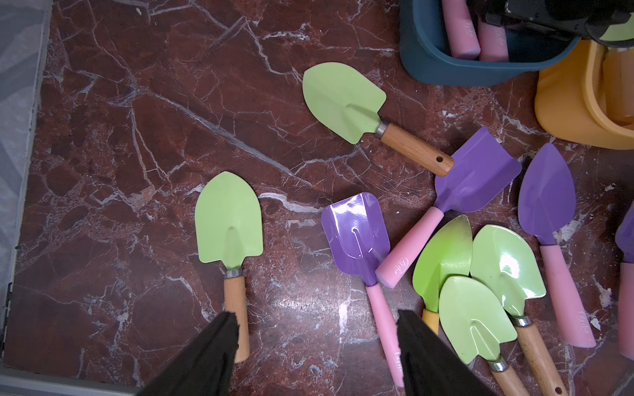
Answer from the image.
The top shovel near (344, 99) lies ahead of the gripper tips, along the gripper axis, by 22cm.
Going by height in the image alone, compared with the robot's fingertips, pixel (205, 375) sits lower.
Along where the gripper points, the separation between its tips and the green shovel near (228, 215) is 16cm.
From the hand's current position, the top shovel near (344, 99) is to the right.
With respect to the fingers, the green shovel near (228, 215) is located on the left.
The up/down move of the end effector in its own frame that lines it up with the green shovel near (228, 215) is 5cm down.
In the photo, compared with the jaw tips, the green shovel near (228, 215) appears higher.
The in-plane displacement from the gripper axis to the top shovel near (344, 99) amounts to 3cm right and 7cm up.
